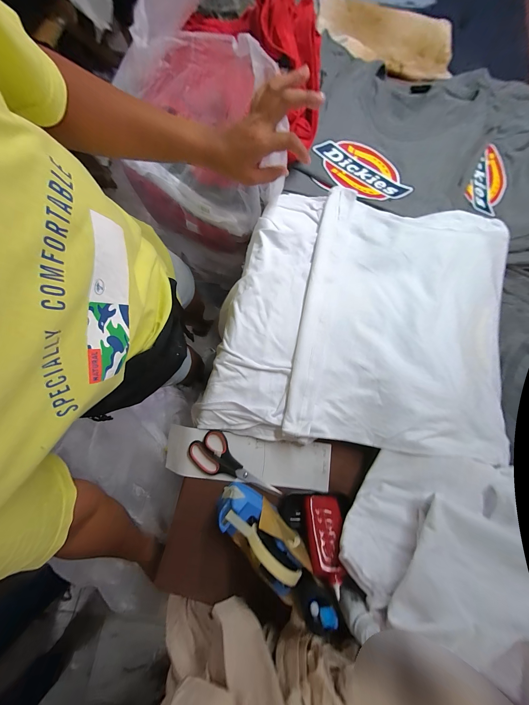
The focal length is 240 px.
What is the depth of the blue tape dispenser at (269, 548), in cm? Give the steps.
Edges: (223, 491), (300, 579)
Real size ≈ 17.4 cm
Size in pixels = sqrt((300 - 223)^2 + (579 - 491)^2) = 117 px
Distance from the camera = focal length * real size / size in pixels = 240 * 17.4 / 117 = 35.7 cm
